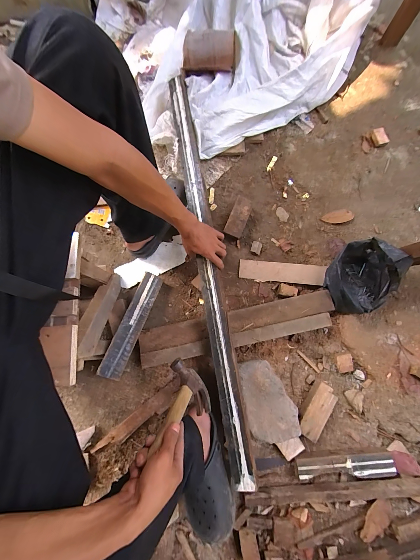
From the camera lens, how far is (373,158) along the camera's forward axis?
774 mm

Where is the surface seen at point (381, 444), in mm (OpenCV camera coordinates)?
(470, 449, 628)

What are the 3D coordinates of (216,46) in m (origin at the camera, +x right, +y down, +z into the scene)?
(0.022, -0.796, 0.781)

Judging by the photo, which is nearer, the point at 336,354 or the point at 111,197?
the point at 111,197

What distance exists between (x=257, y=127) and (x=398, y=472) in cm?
106.7

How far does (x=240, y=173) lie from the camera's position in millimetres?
791

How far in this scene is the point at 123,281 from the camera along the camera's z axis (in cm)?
72.9

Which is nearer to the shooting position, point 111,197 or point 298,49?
point 111,197

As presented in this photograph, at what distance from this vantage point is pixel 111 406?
65.1 cm

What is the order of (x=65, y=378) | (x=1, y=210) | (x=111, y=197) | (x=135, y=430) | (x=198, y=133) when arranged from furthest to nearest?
1. (x=198, y=133)
2. (x=135, y=430)
3. (x=111, y=197)
4. (x=65, y=378)
5. (x=1, y=210)

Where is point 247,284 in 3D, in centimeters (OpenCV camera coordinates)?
(11.5, 1.4, 71.2)

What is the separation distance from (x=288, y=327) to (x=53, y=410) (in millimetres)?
545

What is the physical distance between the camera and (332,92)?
2.641 ft

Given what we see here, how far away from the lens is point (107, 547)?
262mm

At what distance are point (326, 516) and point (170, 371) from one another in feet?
1.785

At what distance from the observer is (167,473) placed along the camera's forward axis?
1.071ft

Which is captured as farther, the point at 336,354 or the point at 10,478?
the point at 336,354

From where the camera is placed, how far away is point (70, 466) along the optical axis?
343 millimetres

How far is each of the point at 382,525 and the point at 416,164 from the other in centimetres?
106.4

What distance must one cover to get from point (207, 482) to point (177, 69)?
4.010ft

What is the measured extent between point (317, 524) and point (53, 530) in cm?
65.8

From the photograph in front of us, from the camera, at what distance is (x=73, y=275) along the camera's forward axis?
0.478m

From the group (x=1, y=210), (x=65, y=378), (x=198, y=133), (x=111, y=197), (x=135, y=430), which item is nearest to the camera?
(x=1, y=210)
